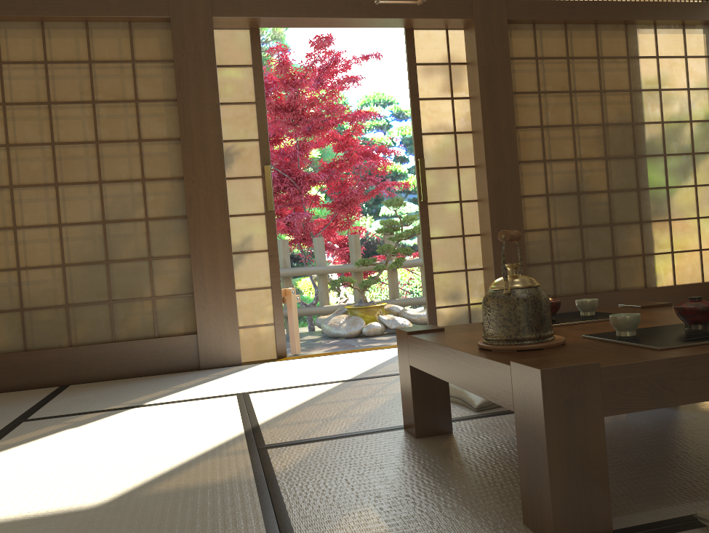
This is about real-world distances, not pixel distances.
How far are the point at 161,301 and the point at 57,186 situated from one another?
3.09ft

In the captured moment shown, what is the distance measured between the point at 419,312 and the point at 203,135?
3173mm

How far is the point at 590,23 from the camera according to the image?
4.80 m

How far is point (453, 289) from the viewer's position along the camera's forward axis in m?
4.67

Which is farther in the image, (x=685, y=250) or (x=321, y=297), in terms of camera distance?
(x=321, y=297)

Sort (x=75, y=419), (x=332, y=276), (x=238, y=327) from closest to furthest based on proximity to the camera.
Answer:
(x=75, y=419), (x=238, y=327), (x=332, y=276)

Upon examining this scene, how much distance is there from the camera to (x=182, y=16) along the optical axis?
161 inches

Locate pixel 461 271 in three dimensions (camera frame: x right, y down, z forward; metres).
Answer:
(0.78, 0.04, 4.68)

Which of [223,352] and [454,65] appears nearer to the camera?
[223,352]

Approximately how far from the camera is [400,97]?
36.0ft

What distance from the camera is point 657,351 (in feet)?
4.56

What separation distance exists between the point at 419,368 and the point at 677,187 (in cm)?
386

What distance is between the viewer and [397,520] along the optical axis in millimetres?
1442

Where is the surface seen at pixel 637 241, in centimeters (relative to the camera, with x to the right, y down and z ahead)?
(215, -19, 487)

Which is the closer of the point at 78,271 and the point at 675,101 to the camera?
the point at 78,271

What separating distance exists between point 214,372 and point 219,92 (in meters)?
1.85

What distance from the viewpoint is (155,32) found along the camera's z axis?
4135 millimetres

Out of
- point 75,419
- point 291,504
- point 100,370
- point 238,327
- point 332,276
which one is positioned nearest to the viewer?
point 291,504

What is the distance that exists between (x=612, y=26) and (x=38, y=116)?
4077 millimetres

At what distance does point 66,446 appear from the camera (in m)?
2.38

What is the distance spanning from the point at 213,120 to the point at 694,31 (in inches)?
148

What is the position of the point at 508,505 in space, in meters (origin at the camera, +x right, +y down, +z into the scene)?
(0.35, 0.55, 1.47)

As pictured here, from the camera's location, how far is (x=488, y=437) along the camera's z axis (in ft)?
6.68
